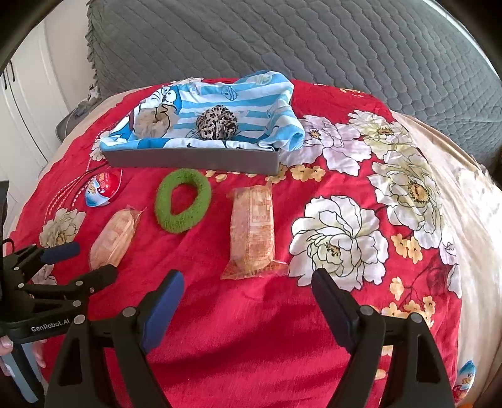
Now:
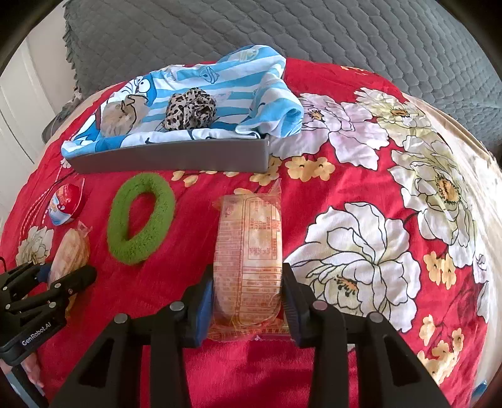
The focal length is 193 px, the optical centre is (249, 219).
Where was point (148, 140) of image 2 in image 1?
[189, 144]
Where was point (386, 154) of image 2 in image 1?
[367, 165]
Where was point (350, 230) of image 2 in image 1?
[334, 213]
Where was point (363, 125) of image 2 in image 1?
[351, 143]
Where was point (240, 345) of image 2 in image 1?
[258, 284]
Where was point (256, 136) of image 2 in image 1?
[272, 149]
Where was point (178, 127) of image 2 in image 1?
[212, 137]
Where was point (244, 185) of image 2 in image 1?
[261, 182]
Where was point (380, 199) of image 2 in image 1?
[357, 195]
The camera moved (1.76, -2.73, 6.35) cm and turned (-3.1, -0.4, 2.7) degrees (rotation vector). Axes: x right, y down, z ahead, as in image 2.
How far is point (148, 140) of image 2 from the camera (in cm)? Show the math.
Same point in image 1: (189, 144)
Lens distortion: too large to triangulate
Depth ≈ 15.4 cm
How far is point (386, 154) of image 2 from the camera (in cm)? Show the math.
Same point in image 1: (367, 165)
Lens distortion: too large to triangulate
Depth ≈ 16.2 cm
